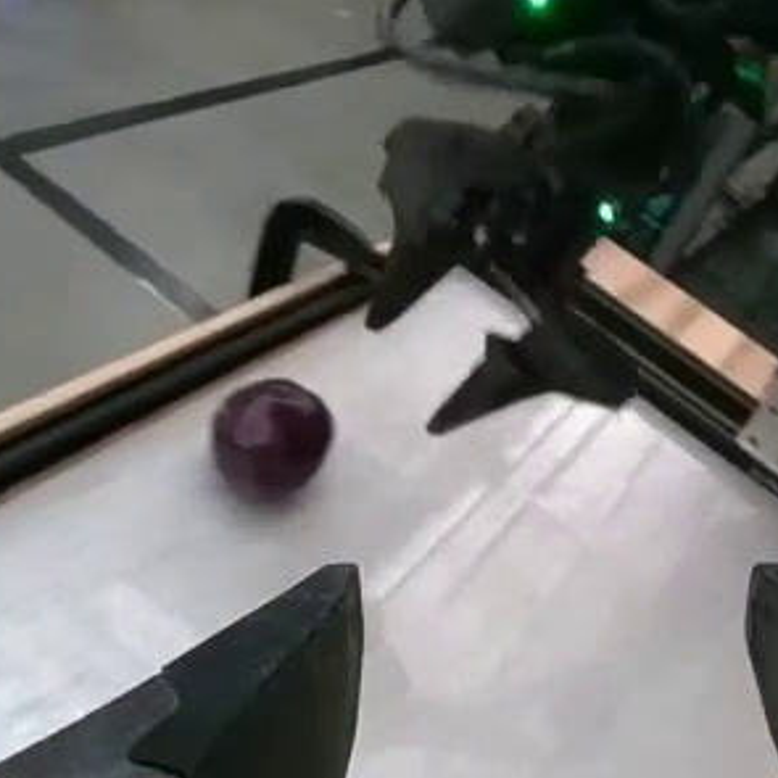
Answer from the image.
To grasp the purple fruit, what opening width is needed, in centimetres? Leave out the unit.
6.2
